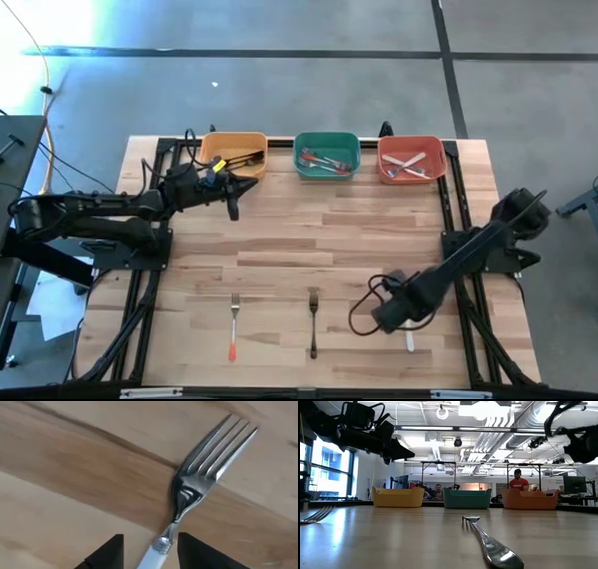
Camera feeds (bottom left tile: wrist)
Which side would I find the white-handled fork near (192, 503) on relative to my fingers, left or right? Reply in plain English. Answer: To reach the white-handled fork near (192, 503), the hand has to go right.
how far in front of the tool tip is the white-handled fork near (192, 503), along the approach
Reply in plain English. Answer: To be level with the white-handled fork near (192, 503), the gripper must still advance 2.4 centimeters.
